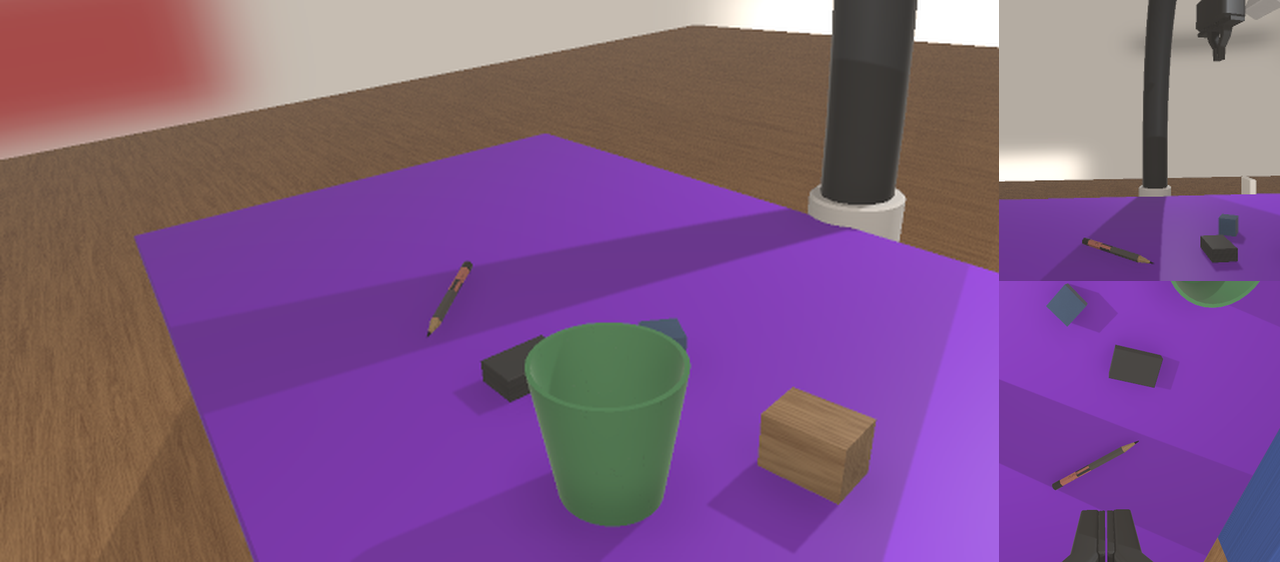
Distance of the surface at [1188, 448] relative to the surface at [1241, 534], in inches?
That's roughly 25.4 in.
i need the depth for the pencil at pixel [1092, 466]
[inches]
Roughly 16.6 in from the viewpoint.
From where this photo was taken, how far away is the block at pixel [1135, 365], in inches?
Estimated at 14.1 in.
What's the distance to the surface at [1166, 461] from the camera position, in inches?
About 17.3 in.
Given the surface at [1156, 463] and the surface at [1211, 304], return the one farther from the camera.
The surface at [1156, 463] is farther.
